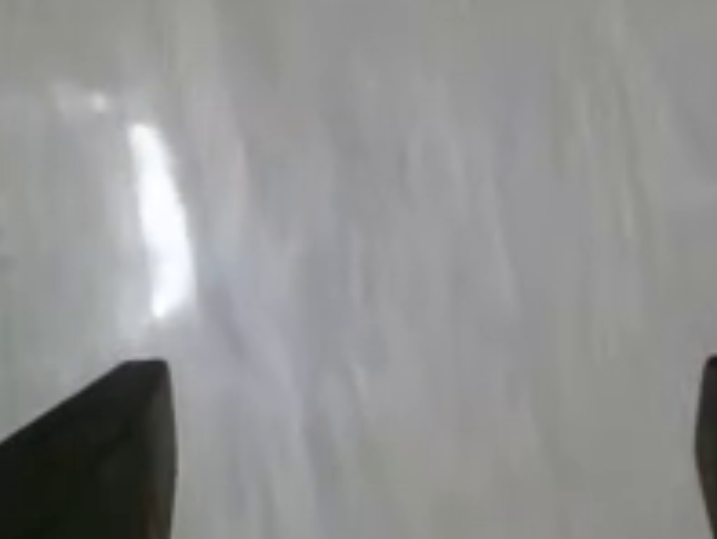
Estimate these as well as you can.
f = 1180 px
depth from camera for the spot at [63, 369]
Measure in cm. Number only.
23.4

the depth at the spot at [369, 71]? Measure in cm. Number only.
26.6

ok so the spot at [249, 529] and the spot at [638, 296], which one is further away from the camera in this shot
spot at [638, 296]

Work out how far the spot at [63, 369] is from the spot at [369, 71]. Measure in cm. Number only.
9.4

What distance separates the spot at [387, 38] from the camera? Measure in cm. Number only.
26.8

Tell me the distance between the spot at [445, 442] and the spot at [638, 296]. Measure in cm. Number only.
6.1

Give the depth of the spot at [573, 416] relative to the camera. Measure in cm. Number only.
27.5

